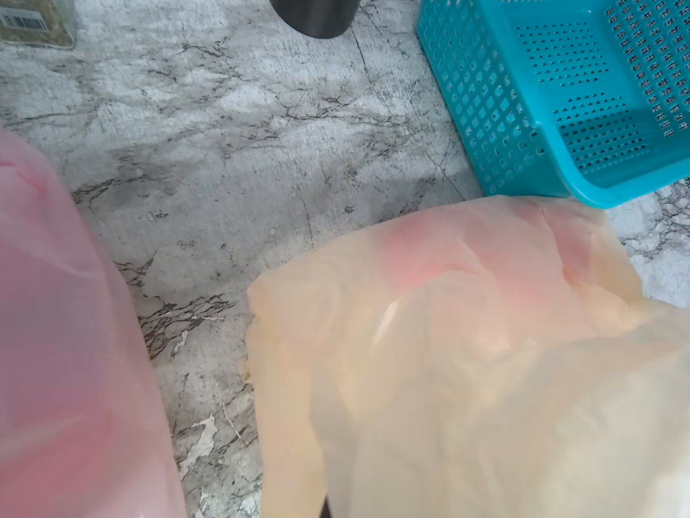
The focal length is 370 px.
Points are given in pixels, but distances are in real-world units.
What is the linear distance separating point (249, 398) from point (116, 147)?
0.17 m

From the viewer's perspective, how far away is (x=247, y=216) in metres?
0.26

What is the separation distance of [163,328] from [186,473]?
7.9 cm

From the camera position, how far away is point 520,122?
0.25 metres

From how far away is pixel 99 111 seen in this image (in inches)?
9.55

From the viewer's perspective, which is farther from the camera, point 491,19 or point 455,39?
point 455,39

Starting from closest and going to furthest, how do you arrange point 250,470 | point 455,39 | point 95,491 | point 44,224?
point 95,491 < point 44,224 < point 250,470 < point 455,39

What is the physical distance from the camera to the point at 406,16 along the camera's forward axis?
1.170ft

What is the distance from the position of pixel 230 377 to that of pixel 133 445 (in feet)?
0.29

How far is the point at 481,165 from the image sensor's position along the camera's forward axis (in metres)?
0.32

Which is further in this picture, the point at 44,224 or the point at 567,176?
the point at 567,176

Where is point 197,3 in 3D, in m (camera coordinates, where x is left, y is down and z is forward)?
(0.113, -0.182, 0.286)

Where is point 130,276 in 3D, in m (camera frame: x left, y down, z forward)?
(0.130, 0.010, 0.224)

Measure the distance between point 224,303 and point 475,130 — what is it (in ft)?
0.77

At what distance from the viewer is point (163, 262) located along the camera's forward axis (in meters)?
0.23

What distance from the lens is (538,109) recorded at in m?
0.23

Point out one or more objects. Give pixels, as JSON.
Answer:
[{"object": "bag", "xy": [523, 386]}]

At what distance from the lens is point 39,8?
0.22 meters
